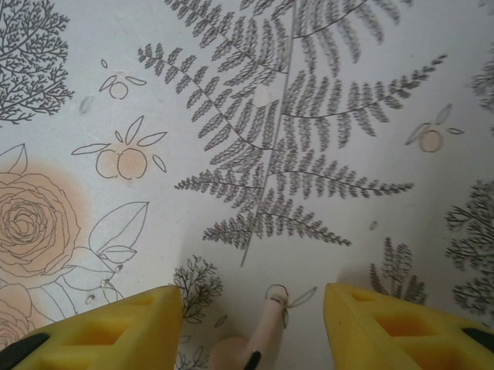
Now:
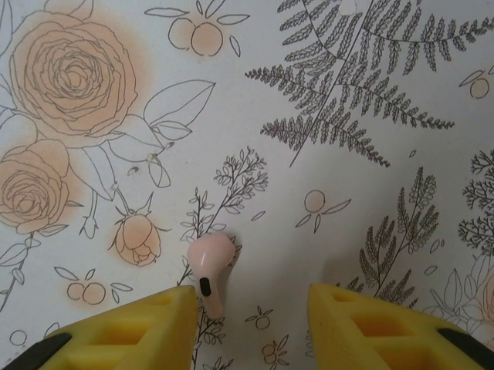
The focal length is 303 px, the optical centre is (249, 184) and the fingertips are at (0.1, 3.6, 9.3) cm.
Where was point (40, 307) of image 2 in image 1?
out of view
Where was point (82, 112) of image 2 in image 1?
[35, 253]
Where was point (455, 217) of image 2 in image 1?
[445, 284]
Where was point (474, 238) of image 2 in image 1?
[477, 303]
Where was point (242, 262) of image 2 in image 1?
out of view
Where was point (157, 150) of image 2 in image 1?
[108, 275]
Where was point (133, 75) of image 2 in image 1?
[73, 211]
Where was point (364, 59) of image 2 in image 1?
[293, 143]
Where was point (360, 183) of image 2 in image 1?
[322, 267]
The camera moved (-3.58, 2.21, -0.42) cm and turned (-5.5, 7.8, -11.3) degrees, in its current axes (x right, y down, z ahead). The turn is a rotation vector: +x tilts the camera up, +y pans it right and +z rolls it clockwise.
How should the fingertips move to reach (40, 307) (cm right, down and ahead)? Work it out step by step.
In image 1: out of view, so can't triangulate
Depth by eye ≈ 10.8 cm
Right of the camera ≈ -7.6 cm
Down from the camera ≈ 4.4 cm
Offset = (right, down, depth) - fingertips = (-7.6, 4.4, 10.8) - (0.1, 3.6, 9.3) = (-7.7, 0.8, 1.5) cm
Between the fingers? no
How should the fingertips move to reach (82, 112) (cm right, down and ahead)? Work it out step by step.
In image 1: (35, 253)
Lens distortion: small
Corrected for the turn = (35, 253) rotated by (5.5, -7.8, 11.3) degrees = (-39, 178)
Disparity in x = -39 - 82 = -121 px
Pixels from centre = -39 - 249 = -288 px
Depth = (focal length × move right - pixels from centre × move ahead) / disparity = (303 × (-3.58) - (-288) × (-0.42)) / (-121) = (-1084.74 - 120.96) / (-121) = -1205.7 / (-121) = 10.0 cm
Right of the camera = (x - centre x) × depth / focal length = (82 - 249) × 10.0 / 303 = -5.5 cm
Down from the camera = (y - centre y) × depth / focal length = (112 - 184) × 10.0 / 303 = -2.4 cm
Offset = (right, down, depth) - fingertips = (-5.5, -2.4, 10.0) - (0.1, 3.6, 9.3) = (-5.6, -6.0, 0.7) cm
Between the fingers? no
